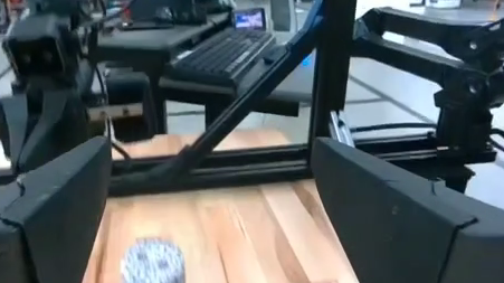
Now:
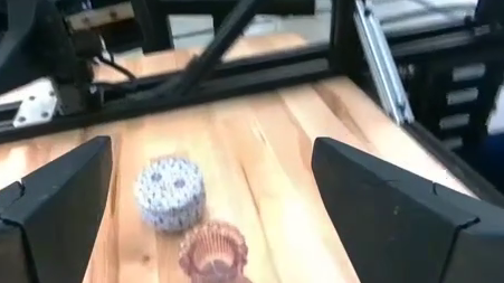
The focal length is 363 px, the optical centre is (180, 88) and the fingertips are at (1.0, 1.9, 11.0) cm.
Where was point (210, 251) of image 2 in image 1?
out of view
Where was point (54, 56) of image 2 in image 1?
[73, 139]
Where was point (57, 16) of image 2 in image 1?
[81, 108]
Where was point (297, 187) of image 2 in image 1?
out of view
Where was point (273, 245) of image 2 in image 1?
out of view
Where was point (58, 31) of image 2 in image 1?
[80, 121]
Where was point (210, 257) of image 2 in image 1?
out of view
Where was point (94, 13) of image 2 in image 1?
[110, 109]
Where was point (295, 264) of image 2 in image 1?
out of view
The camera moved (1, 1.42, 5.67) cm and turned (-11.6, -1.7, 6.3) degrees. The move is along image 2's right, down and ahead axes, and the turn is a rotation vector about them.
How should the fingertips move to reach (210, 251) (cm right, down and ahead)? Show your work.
Same point in image 1: out of view, so can't triangulate
Depth ≈ 20.5 cm
Right of the camera = (x - centre x) × depth / focal length = (210 - 180) × 20.5 / 363 = 1.7 cm
Down from the camera = (y - centre y) × depth / focal length = (251 - 88) × 20.5 / 363 = 9.2 cm
From the fingertips = (right, down, depth) - fingertips = (1.7, 9.2, 20.5) - (1.0, 1.9, 11.0) = (0.7, 7.3, 9.5) cm
Would closing now pinch that exact spot? no
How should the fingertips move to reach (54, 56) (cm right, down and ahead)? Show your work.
Same point in image 1: (73, 139)
Lens distortion: small
Without the rotation = (73, 139) rotated by (11.6, 1.7, -6.3) degrees = (88, 76)
Disparity in x = 88 - 54 = 34 px
Pixels from centre = 88 - 180 = -92 px
Depth = (focal length × move right - pixels from centre × move ahead) / disparity = (363 × 1 - (-92) × 5.67) / 34 = (363 - (-521.64)) / 34 = 884.64 / 34 = 26.0 cm
Right of the camera = (x - centre x) × depth / focal length = (54 - 180) × 26.0 / 363 = -9.0 cm
Down from the camera = (y - centre y) × depth / focal length = (56 - 88) × 26.0 / 363 = -2.3 cm
From the fingertips = (right, down, depth) - fingertips = (-9.0, -2.3, 26.0) - (1.0, 1.9, 11.0) = (-10.0, -4.2, 15.0) cm
Would closing now pinch that exact spot? no
